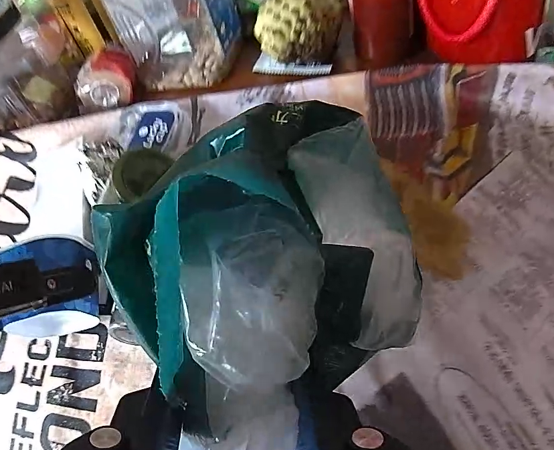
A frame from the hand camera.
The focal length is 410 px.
For the spot at (158,118) and the spot at (51,432), whose distance to the camera is larger?
The spot at (158,118)

Tell me if the spot at (499,299) is beyond 40cm from the camera. True or false?
False

Estimate the camera's range to the spot at (183,82). I need it in cm. No need to be exact.
About 36cm

Along the viewing direction, how far away is the spot at (231,243)? I need it in cm. No need to be exact.
About 8cm

Which lies at a shorter distance from the camera: the spot at (265,62) or the spot at (5,299)?
The spot at (5,299)

I need the actual distance from the spot at (5,299) to the spot at (183,82), not the on-screen one. I need it in cm. No need to be exact.
About 28cm

